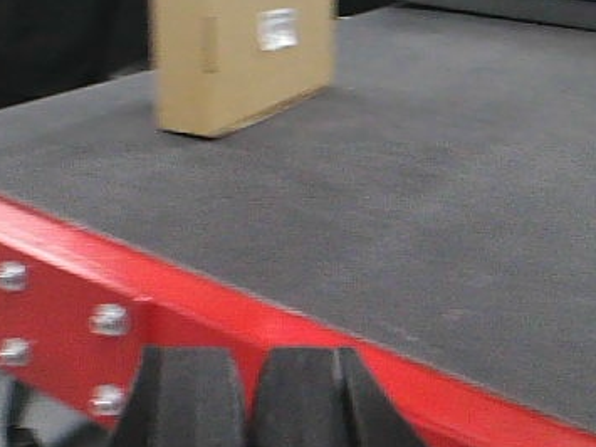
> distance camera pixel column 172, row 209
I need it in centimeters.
I'd estimate 54.8 centimeters.
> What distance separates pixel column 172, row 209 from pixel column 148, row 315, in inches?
roughly 5.4 inches
